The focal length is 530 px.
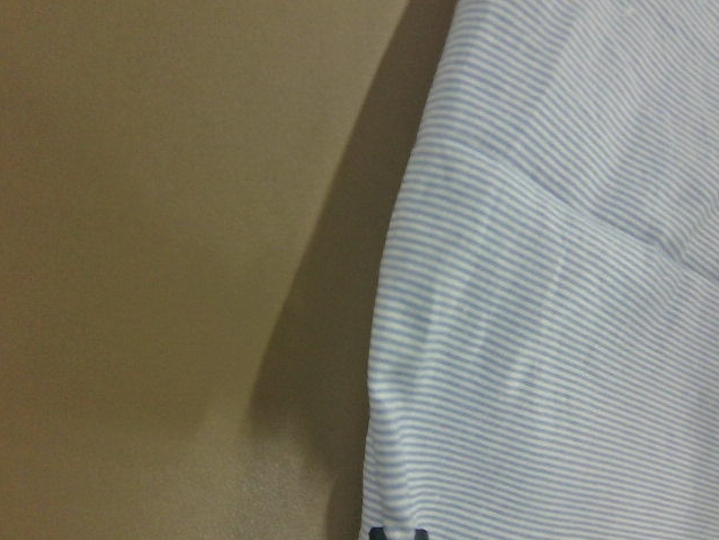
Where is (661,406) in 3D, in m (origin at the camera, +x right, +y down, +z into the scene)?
(0.128, 0.058, 0.224)

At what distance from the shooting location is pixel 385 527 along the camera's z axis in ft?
0.54

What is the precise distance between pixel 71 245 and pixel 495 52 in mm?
136

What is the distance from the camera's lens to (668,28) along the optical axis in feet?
0.66

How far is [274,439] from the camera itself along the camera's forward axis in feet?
0.53

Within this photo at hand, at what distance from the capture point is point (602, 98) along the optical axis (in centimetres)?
19.2

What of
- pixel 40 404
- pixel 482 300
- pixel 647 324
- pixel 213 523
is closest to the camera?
pixel 40 404

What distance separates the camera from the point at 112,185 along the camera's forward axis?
0.445ft

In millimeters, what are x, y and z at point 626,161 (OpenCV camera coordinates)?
(101, -41, 200)

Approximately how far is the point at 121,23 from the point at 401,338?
11.3 centimetres

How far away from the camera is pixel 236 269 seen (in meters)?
0.15

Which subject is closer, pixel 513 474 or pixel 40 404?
pixel 40 404

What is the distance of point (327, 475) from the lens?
0.17 meters

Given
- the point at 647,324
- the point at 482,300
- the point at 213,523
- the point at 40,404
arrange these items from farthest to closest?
the point at 647,324 > the point at 482,300 > the point at 213,523 > the point at 40,404

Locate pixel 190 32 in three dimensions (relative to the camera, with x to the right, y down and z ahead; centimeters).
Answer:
(-4.4, -6.2, 13.9)

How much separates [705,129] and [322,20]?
0.17m

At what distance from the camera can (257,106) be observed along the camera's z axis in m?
0.15

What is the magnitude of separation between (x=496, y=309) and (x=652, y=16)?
126 mm

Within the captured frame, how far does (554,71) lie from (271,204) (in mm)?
106

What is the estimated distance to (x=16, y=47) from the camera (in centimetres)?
12.4

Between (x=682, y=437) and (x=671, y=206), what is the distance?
4.05 inches

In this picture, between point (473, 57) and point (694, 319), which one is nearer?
point (473, 57)

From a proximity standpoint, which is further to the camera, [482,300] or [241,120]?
[482,300]
